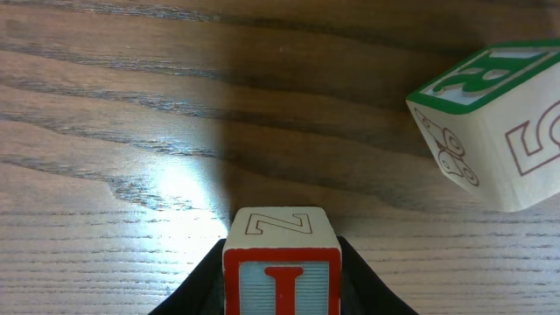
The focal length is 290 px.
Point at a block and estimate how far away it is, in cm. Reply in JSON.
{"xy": [283, 256], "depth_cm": 7.1}
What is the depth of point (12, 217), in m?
0.098
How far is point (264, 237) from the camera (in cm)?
7.6
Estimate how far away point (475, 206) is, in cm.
10.2
